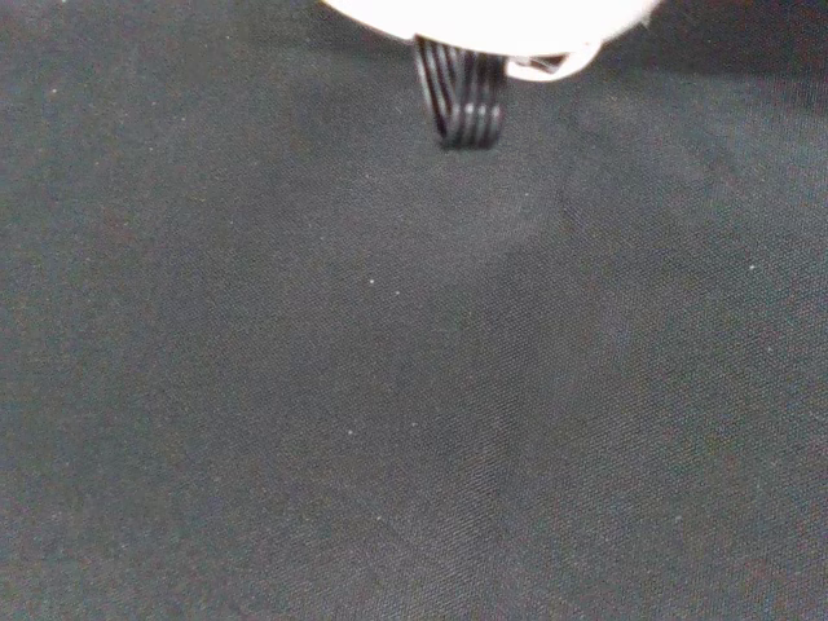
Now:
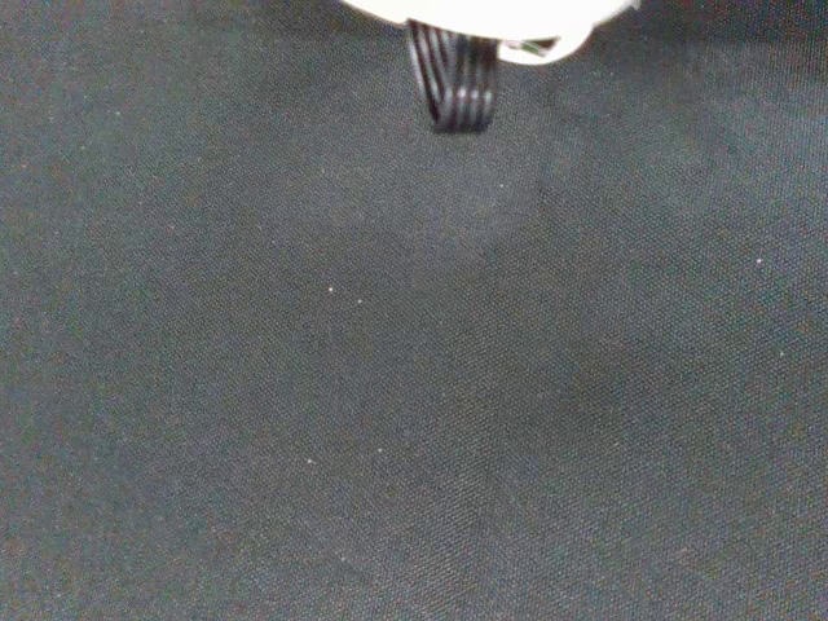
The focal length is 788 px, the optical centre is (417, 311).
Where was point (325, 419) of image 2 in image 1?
[364, 396]
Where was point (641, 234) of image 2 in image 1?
[648, 241]
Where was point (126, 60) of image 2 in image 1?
[190, 71]
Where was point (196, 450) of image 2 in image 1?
[249, 420]
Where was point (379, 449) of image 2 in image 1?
[413, 423]
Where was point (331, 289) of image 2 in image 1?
[372, 281]
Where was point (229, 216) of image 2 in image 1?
[282, 214]
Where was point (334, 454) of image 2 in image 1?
[372, 427]
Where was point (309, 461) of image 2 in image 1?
[350, 432]
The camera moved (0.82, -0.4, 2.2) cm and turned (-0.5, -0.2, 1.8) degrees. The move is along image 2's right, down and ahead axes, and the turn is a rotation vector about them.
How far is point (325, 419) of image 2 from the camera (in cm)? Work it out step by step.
In image 1: (364, 396)
Lens distortion: small
With the camera's turn undone = (364, 396) rotated by (0.5, 0.2, -1.8) degrees = (369, 391)
Parallax in x = 369 - 325 = 44 px
Pixels from centre = 369 - 417 = -48 px
Depth = (focal length · move right - pixels from centre · move ahead) / parallax = (788 · 0.82 - (-48) · 2.2) / 44 = (646.16 - (-105.6)) / 44 = 751.76 / 44 = 17.1 cm
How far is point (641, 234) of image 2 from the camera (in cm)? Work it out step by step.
In image 1: (648, 241)
Lens distortion: small
With the camera's turn undone = (648, 241) rotated by (0.5, 0.2, -1.8) degrees = (649, 227)
Parallax in x = 649 - 641 = 8 px, too small to triangulate
Estimated depth ≈ 17.0 cm
